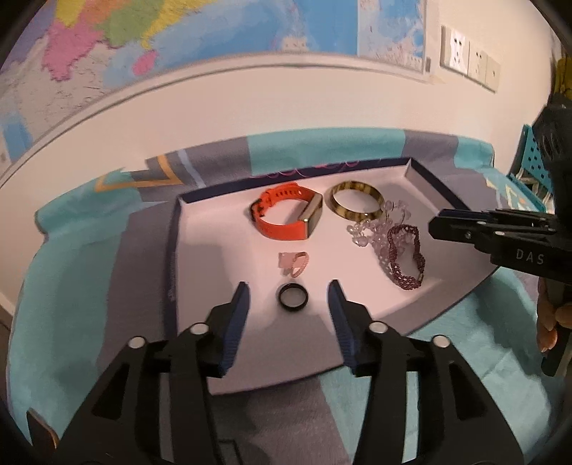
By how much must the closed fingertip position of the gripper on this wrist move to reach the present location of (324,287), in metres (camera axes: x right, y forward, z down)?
(0.028, 0.033, 0.008)

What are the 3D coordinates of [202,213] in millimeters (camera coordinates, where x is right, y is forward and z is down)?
(-90, 219, -18)

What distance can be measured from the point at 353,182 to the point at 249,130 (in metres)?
0.15

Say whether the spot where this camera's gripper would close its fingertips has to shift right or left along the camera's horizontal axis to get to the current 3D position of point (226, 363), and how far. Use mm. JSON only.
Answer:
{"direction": "left", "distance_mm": 22}

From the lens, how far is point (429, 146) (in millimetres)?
325

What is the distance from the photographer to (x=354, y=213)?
0.677 ft

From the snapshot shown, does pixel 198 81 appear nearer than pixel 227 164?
Yes

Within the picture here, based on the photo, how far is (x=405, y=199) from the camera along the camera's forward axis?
23.8 centimetres

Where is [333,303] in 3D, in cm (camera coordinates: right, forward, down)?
(2.3, 10.5, 3.6)

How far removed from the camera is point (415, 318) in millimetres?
139

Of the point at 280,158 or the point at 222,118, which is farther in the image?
the point at 280,158

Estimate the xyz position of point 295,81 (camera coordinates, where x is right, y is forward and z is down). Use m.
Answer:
(0.010, 0.237, -0.192)

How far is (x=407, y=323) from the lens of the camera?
137 millimetres

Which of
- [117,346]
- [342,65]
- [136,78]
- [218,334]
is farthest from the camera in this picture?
[342,65]

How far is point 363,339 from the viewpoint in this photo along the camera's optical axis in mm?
74

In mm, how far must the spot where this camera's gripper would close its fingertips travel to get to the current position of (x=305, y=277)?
42

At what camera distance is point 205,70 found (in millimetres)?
199

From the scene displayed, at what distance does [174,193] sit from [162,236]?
3.87 inches

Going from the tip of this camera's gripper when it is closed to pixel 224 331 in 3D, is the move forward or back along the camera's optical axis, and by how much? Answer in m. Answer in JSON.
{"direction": "back", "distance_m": 0.052}

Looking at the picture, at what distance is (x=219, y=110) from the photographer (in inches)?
9.45

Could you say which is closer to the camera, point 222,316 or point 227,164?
point 222,316

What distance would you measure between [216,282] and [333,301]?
0.10 metres

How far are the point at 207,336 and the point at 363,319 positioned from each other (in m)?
0.06

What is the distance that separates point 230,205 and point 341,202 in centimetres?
11.9

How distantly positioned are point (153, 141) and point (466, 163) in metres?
0.61

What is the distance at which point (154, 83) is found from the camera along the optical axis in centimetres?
18.7

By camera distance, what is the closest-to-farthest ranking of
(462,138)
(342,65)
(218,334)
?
(218,334), (342,65), (462,138)
